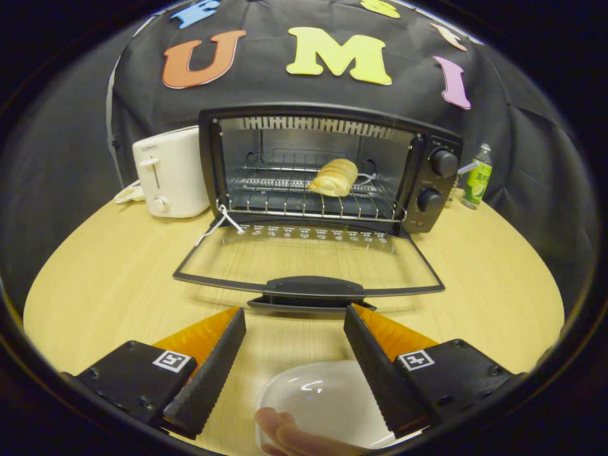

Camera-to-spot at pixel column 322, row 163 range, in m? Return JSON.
{"estimate_m": 0.43}

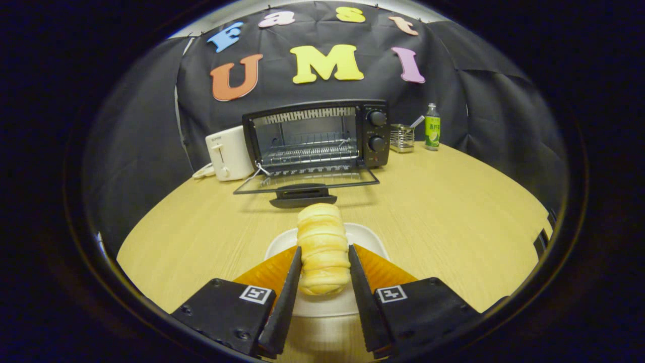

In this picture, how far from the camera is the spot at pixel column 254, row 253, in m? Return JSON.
{"estimate_m": 0.19}

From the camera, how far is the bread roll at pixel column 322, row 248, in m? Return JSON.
{"estimate_m": 0.13}

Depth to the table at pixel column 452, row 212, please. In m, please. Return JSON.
{"estimate_m": 0.22}

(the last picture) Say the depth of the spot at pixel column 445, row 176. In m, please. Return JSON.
{"estimate_m": 0.34}

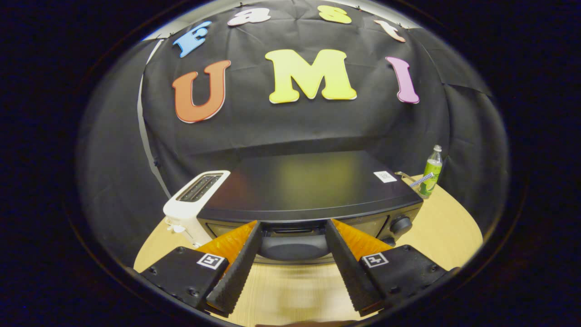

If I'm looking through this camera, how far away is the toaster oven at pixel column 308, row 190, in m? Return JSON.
{"estimate_m": 0.21}

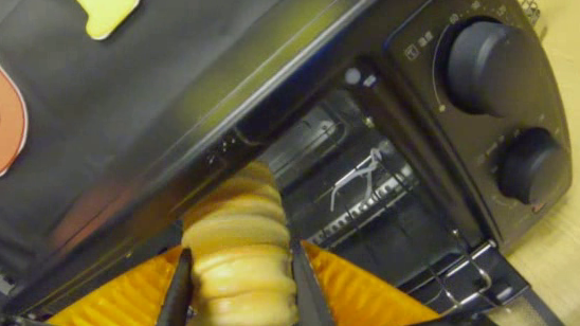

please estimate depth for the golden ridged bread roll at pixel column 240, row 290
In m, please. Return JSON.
{"estimate_m": 0.12}

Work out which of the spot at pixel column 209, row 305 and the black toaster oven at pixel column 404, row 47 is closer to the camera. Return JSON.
{"estimate": "black toaster oven at pixel column 404, row 47"}

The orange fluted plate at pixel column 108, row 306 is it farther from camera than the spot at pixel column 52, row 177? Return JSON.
{"estimate": false}

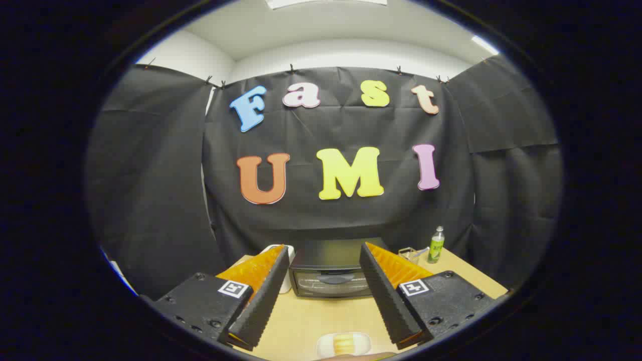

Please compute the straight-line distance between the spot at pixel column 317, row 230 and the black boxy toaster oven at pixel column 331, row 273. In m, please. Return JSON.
{"estimate_m": 0.42}

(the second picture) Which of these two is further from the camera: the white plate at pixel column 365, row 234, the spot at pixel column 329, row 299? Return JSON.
{"estimate": "white plate at pixel column 365, row 234"}

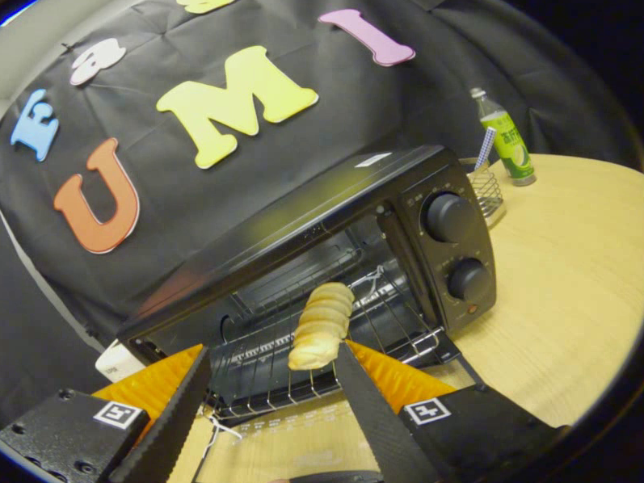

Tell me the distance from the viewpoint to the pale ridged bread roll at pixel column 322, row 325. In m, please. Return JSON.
{"estimate_m": 0.20}

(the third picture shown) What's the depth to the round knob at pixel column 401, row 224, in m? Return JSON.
{"estimate_m": 0.15}

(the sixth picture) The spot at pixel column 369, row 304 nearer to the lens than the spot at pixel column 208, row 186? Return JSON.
{"estimate": true}

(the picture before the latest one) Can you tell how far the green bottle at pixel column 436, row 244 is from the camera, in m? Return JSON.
{"estimate_m": 0.54}

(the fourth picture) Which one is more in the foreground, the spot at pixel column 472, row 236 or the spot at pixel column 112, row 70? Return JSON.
{"estimate": "spot at pixel column 472, row 236"}

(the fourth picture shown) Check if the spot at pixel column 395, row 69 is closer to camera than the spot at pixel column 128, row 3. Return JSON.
{"estimate": true}

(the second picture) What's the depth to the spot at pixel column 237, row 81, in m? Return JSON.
{"estimate_m": 0.57}

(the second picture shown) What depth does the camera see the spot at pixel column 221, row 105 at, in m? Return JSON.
{"estimate_m": 0.61}

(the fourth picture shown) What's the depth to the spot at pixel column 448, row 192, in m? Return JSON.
{"estimate_m": 0.13}

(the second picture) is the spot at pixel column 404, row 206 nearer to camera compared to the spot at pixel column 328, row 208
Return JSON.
{"estimate": false}

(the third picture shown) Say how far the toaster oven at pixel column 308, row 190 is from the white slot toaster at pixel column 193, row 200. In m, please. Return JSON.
{"estimate_m": 0.24}

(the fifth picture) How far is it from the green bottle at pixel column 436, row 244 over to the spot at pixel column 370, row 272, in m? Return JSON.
{"estimate_m": 0.66}

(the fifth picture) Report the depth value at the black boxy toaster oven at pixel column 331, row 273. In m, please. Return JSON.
{"estimate_m": 0.41}

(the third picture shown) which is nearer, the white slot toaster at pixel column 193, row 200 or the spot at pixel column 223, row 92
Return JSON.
{"estimate": "white slot toaster at pixel column 193, row 200"}

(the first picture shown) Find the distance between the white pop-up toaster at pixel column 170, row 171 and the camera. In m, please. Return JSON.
{"estimate_m": 0.24}

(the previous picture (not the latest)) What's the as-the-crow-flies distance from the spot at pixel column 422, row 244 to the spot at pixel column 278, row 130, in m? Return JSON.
{"estimate_m": 1.20}

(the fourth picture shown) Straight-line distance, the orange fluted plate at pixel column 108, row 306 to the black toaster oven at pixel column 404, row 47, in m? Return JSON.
{"estimate_m": 0.13}

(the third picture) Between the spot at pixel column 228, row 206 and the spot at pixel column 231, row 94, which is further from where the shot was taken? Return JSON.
{"estimate": "spot at pixel column 231, row 94"}

